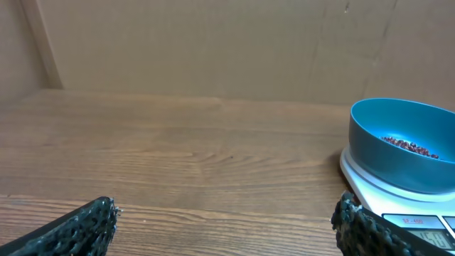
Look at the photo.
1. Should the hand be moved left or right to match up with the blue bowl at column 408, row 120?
right
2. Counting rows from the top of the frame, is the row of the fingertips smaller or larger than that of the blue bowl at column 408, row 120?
larger
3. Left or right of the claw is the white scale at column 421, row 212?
right
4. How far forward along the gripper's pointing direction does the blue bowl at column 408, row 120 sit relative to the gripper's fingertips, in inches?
10.6in
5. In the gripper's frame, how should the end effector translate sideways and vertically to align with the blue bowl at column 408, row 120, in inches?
right by 11.5in / down by 3.1in
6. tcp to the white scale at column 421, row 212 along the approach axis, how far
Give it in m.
0.134m
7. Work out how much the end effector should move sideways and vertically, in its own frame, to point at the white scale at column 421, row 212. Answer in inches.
right by 9.2in / down by 5.6in
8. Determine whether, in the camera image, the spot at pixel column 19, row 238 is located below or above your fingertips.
below
